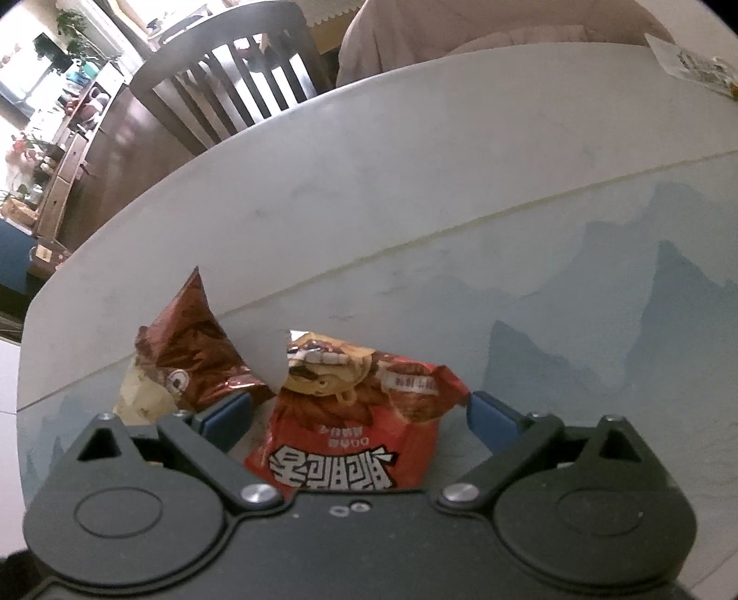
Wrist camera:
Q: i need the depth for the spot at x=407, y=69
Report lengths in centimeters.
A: The z-distance from the camera to the spot at x=407, y=69 is 25.1cm.
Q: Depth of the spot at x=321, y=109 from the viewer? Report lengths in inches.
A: In this image, the depth of the spot at x=321, y=109 is roughly 10.2in.
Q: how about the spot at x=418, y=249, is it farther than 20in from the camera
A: No.
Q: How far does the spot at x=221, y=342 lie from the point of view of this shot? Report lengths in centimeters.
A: Relative to the camera, the spot at x=221, y=342 sits at a depth of 18.7cm.
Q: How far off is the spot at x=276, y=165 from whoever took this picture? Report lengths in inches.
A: The depth of the spot at x=276, y=165 is 9.9in.
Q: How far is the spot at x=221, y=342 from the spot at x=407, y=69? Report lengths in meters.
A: A straight line from the spot at x=221, y=342 to the spot at x=407, y=69 would be 0.276m long.
